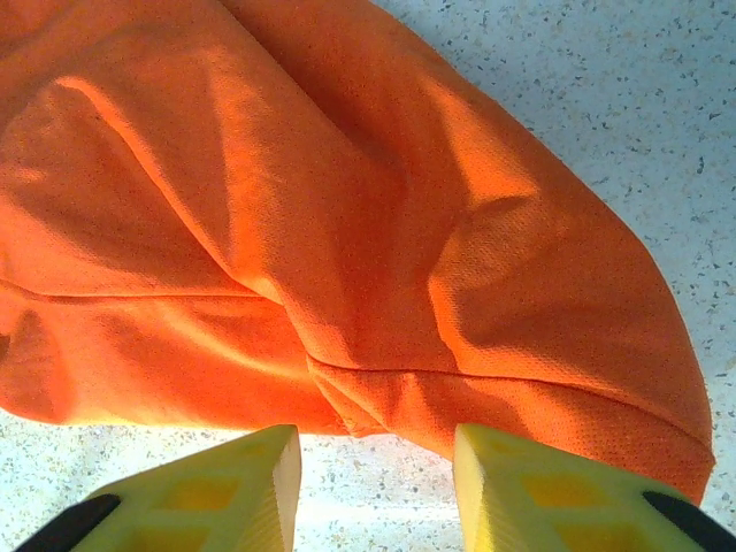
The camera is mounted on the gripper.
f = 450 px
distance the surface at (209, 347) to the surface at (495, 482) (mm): 191
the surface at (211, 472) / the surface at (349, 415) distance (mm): 140
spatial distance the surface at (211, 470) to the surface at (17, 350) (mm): 249
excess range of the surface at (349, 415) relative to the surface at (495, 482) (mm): 140
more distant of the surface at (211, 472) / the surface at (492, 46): surface at (492, 46)
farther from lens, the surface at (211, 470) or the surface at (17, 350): surface at (17, 350)
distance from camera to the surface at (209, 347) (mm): 229
